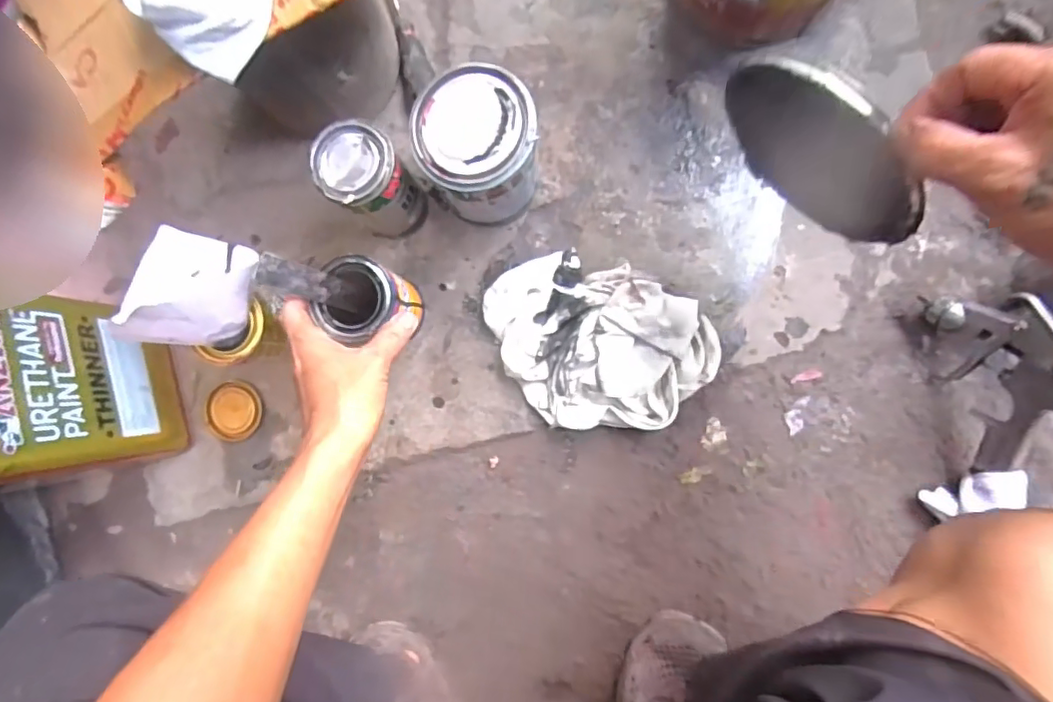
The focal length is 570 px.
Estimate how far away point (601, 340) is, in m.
0.542
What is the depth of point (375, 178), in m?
0.515
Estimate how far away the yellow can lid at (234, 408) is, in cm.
63.1
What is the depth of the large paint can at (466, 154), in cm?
53.2
